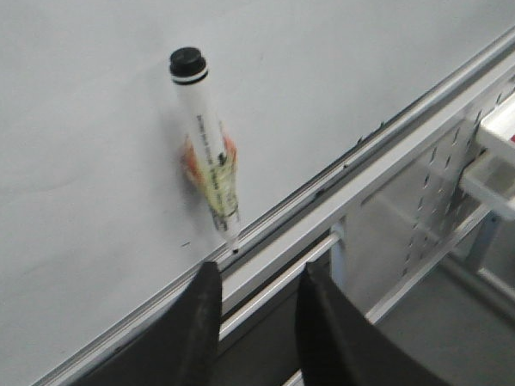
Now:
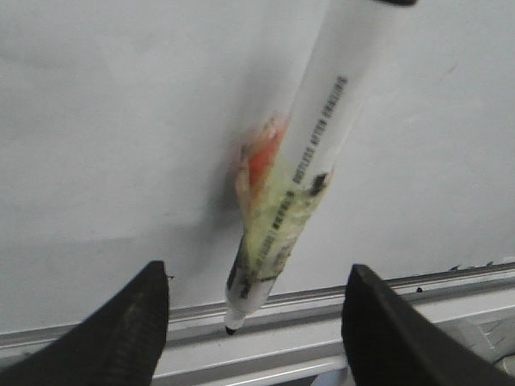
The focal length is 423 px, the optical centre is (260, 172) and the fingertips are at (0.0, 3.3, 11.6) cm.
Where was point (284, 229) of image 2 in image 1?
[221, 187]
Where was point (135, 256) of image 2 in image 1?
[161, 244]
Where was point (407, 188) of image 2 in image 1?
[288, 118]
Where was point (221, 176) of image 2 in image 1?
[180, 177]
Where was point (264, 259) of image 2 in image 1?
[222, 205]
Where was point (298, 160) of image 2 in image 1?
[205, 155]
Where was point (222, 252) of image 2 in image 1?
[206, 215]
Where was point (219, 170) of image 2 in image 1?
[177, 175]
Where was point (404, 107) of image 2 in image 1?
[251, 88]
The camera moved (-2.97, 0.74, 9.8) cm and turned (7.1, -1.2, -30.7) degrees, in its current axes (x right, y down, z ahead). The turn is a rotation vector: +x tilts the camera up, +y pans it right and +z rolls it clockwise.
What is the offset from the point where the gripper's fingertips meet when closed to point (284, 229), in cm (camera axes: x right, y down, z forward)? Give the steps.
Match in image 1: (221, 187)
Lens distortion: small
With the camera's turn undone = (221, 187) rotated by (-7.1, 1.2, 30.7) degrees = (213, 217)
Shift in x = 213 - 284 = -71 px
Pixels from centre = 213 - 260 = -47 px
Depth = (focal length * move right - pixels from centre * move ahead) / shift = (423 * (-2.97) - (-47) * 9.8) / (-71) = (-1256.31 - (-460.6)) / (-71) = -795.71 / (-71) = 11.2 cm
Right of the camera = (x - centre x) * depth / focal length = (284 - 260) * 11.2 / 423 = 0.6 cm
Down from the camera = (y - centre y) * depth / focal length = (229 - 172) * 11.2 / 423 = 1.5 cm
Offset = (right, down, depth) - fingertips = (0.6, 1.5, 11.2) - (0.0, 3.3, 11.6) = (0.6, -1.8, -0.4) cm
If I closed now, would that point be between the fingertips? maybe
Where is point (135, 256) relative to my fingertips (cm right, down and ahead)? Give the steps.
Match in image 1: (161, 244)
Lens distortion: small
With the camera's turn undone = (161, 244) rotated by (-7.1, 1.2, 30.7) degrees = (131, 236)
Shift in y = 236 - 256 = -20 px
Pixels from centre = 236 - 172 = 64 px
Depth = (focal length * move down - pixels from centre * move ahead) / shift = (423 * 0.74 - 64 * 9.8) / (-20) = (313.02 - 627.2) / (-20) = -314.18 / (-20) = 15.7 cm
Right of the camera = (x - centre x) * depth / focal length = (135 - 260) * 15.7 / 423 = -4.6 cm
Down from the camera = (y - centre y) * depth / focal length = (256 - 172) * 15.7 / 423 = 3.1 cm
Offset = (right, down, depth) - fingertips = (-4.6, 3.1, 15.7) - (0.0, 3.3, 11.6) = (-4.6, -0.2, 4.1) cm
If I closed now, would that point be between the fingertips? no
